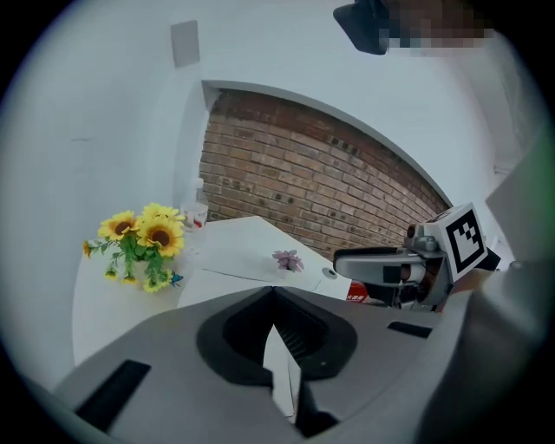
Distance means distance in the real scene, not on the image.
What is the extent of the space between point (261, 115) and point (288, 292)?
81.4cm

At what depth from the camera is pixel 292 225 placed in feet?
2.722

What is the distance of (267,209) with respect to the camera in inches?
31.16

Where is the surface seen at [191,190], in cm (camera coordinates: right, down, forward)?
(-50.9, -18.5, 68.6)

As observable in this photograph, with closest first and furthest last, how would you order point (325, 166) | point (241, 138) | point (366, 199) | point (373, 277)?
1. point (373, 277)
2. point (241, 138)
3. point (325, 166)
4. point (366, 199)

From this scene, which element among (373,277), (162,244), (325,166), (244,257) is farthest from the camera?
(325,166)

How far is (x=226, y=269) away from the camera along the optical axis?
1.154 ft

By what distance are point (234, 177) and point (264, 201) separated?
22.9cm

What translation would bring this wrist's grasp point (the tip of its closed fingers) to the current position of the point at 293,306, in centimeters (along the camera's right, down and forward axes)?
(0.3, 0.1, -3.5)

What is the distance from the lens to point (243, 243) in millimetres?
496

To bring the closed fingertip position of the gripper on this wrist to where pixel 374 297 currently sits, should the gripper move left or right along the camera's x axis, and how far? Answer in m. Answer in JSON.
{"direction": "right", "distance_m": 0.141}

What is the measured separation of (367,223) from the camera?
0.832 m

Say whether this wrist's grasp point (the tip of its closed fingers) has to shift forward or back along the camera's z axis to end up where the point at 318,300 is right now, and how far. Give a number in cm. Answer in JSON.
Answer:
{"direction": "back", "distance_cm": 3.6}

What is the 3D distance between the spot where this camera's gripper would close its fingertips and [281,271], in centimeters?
26.9

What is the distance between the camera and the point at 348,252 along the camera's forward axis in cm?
15.1

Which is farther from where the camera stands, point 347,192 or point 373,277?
point 347,192

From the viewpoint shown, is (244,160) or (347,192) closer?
(244,160)

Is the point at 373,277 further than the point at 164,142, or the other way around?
the point at 164,142

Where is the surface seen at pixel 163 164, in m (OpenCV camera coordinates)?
(-0.542, -0.274, 0.479)

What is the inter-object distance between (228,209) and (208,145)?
405 mm

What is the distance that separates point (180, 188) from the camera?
1.954 feet

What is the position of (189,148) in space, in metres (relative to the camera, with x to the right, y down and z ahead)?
(-0.456, -0.381, 0.556)

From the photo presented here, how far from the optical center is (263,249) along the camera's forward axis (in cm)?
50.0

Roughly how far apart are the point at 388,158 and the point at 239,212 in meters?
1.063

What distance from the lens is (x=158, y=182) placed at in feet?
1.648

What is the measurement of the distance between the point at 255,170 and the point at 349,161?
0.561m

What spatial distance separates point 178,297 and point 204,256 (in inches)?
6.12
